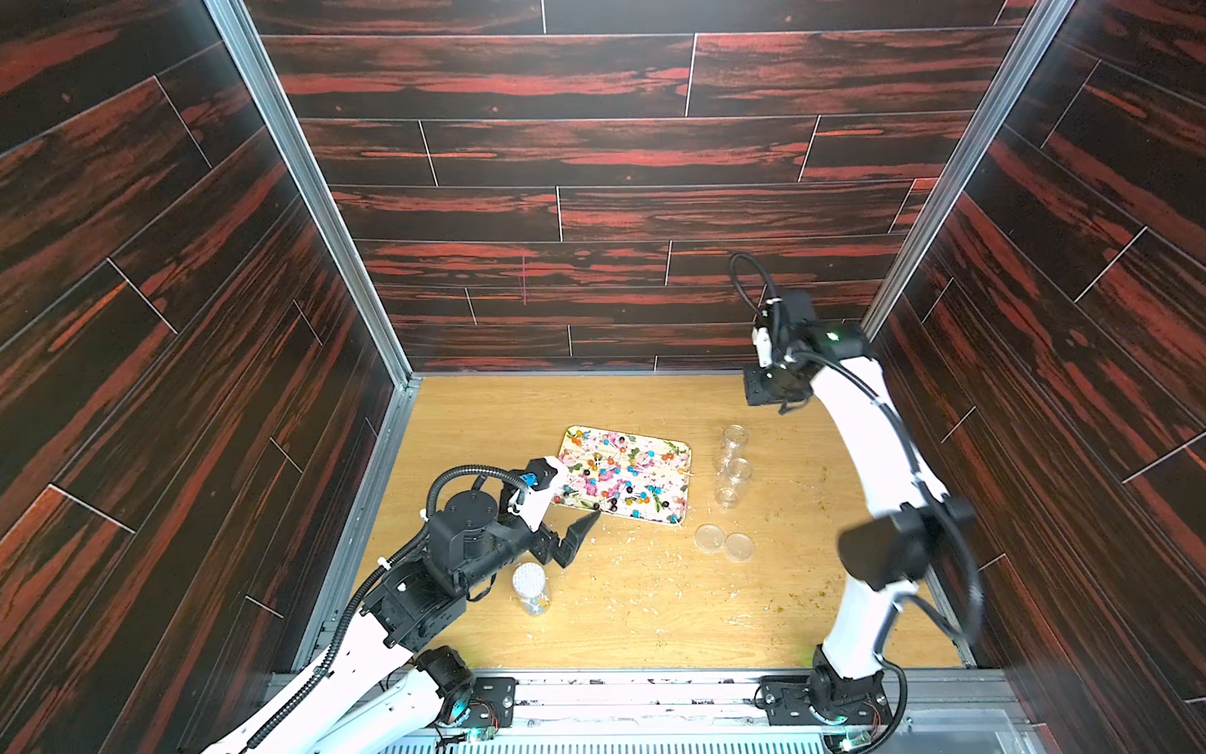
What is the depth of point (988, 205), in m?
0.81
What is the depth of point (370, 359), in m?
1.12
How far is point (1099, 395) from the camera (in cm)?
61.4
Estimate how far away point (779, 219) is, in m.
0.92
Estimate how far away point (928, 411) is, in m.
0.93
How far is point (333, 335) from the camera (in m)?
0.95
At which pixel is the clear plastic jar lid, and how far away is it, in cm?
(709, 537), 93.4 cm
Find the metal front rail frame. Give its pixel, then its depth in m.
(640, 713), 0.744 m
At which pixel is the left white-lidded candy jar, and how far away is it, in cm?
(529, 580), 76.3 cm
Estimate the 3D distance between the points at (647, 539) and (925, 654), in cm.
51.7
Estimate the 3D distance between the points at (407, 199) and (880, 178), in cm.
89.6
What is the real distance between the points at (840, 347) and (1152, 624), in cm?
51.0
